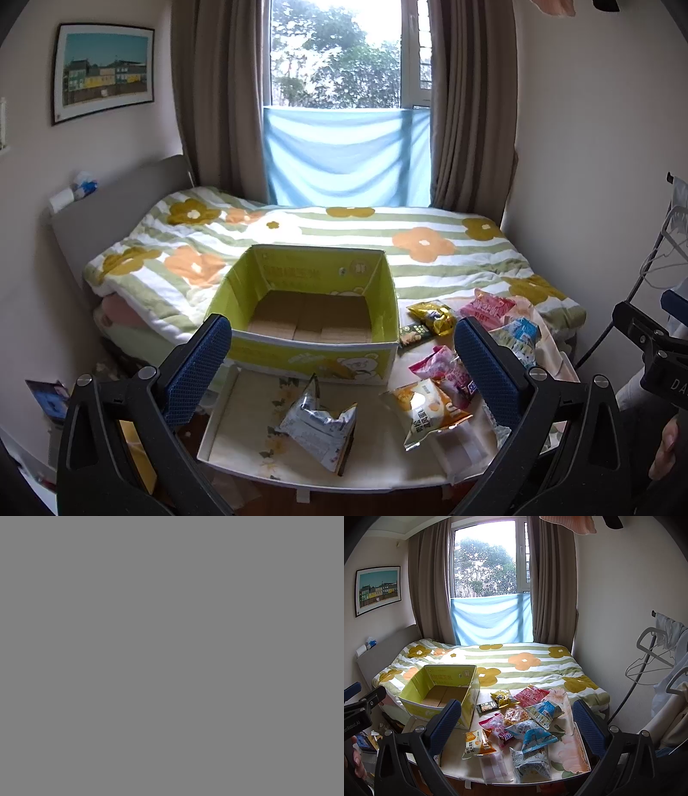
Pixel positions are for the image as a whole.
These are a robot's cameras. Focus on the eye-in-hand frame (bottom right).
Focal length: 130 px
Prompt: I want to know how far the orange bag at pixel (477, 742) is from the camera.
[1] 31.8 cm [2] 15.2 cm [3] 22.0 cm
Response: 1

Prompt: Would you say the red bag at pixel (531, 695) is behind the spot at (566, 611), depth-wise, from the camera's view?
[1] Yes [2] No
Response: 2

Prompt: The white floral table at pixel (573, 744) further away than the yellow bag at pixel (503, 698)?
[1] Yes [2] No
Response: 2

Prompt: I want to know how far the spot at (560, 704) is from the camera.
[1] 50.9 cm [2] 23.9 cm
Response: 1

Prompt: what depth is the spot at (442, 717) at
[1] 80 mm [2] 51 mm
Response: 1

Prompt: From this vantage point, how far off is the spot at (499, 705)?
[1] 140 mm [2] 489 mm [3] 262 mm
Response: 2

